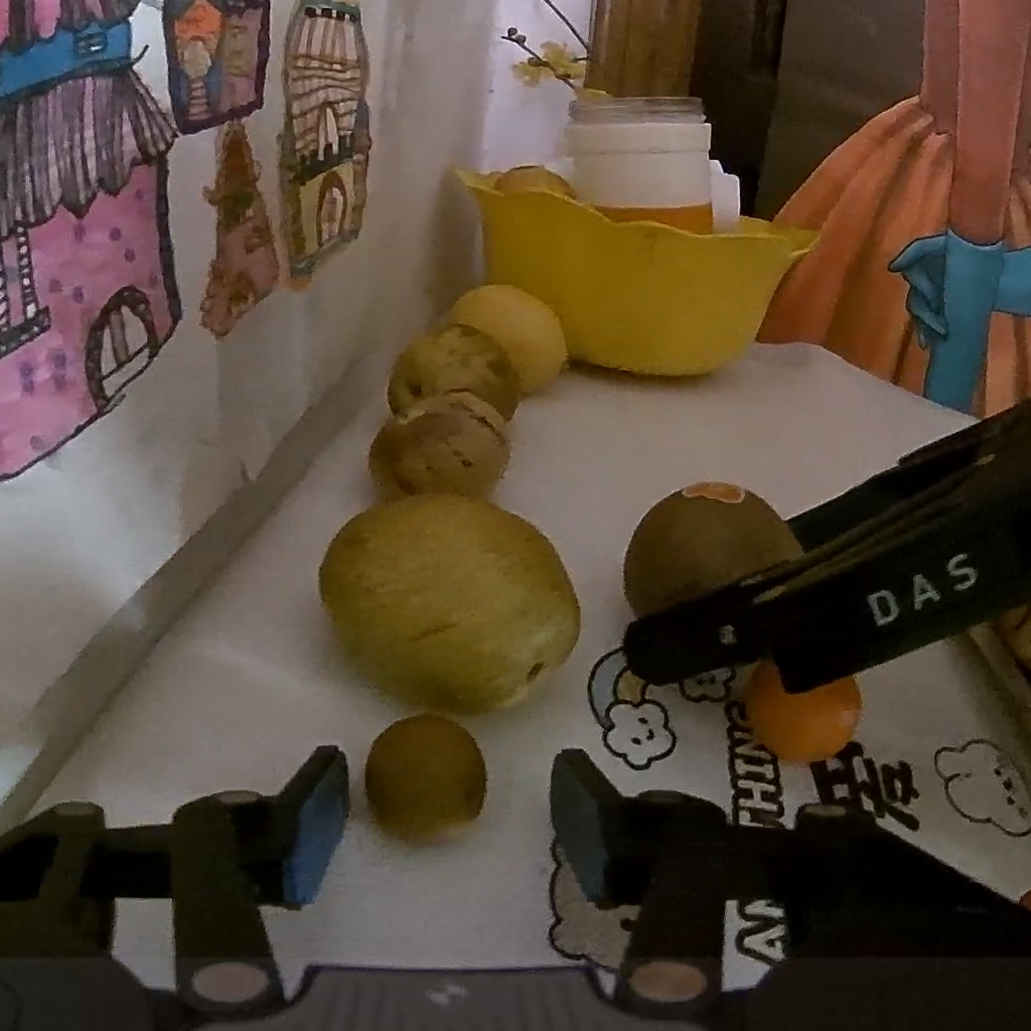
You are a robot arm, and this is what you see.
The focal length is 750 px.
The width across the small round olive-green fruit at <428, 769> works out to 2.6 cm.
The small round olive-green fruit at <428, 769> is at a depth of 15.1 cm.
